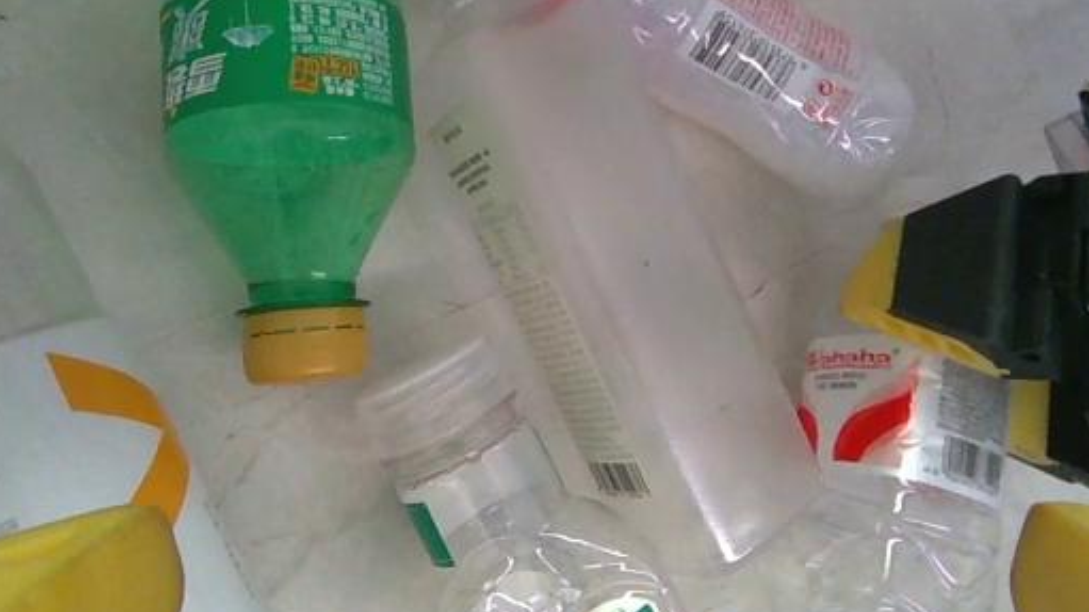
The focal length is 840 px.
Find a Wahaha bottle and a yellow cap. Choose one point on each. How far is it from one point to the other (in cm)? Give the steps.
Wahaha bottle: at (764, 73), depth: about 28.2 cm
Yellow cap: at (299, 344), depth: about 19.8 cm
Gap in the image plane: about 15.1 cm
Depth gap = 28.2 - 19.8 = 8.4 cm
Straight-line distance = sqrt(gap in the image plane^2 + depth gap^2) = sqrt(15.1^2 + 8.4^2) = 17.3 cm
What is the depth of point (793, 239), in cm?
34.6
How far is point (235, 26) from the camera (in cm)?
19.1
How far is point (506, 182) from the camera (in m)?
0.235
